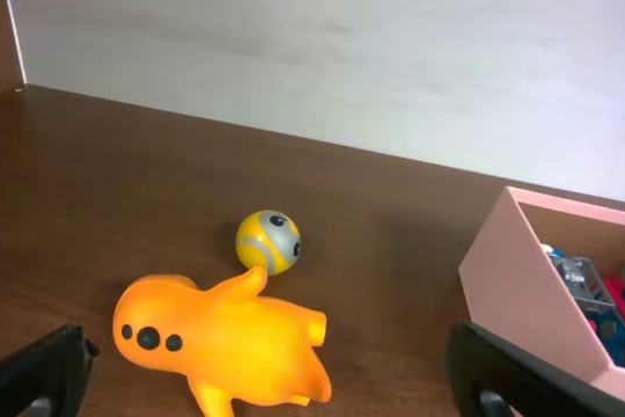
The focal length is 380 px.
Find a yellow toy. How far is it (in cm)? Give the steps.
Pixel: (232, 337)
Edges: (120, 351), (324, 335)
Size in pixels = √((324 - 120)² + (351 - 335)²) = 205 px
Real size ≈ 12.5 cm
Distance = focal length · real size / size in pixels = 380 · 12.5 / 205 = 23.2 cm
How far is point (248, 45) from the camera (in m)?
0.560
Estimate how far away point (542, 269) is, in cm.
25.0
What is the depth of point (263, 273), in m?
0.231
